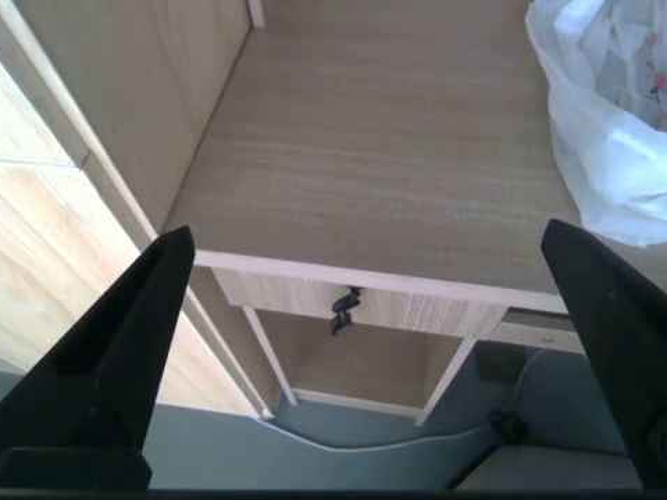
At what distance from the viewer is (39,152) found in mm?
286

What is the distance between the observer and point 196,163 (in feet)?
1.45

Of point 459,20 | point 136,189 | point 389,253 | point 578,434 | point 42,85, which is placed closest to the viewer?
point 42,85

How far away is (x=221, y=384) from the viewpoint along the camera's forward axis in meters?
0.72

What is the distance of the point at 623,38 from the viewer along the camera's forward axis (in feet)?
1.68

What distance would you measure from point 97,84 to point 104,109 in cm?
1.7

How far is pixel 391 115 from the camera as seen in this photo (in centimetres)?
47.5

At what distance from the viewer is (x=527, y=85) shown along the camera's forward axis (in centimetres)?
49.8

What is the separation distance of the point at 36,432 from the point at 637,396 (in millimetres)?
108

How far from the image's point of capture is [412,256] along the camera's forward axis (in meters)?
0.38

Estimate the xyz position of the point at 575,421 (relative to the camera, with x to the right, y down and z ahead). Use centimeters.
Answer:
(51.0, 36.3, 96.0)

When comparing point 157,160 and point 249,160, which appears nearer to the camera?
point 157,160

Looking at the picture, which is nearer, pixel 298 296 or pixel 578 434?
pixel 298 296

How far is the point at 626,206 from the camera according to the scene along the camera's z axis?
13.75 inches

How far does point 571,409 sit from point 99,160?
102.3 centimetres

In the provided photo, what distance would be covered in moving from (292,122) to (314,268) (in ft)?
0.57

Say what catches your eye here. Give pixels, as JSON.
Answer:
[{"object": "shopping bag", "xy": [657, 125]}]

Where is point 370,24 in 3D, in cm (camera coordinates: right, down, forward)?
(4.5, -27.6, 56.4)
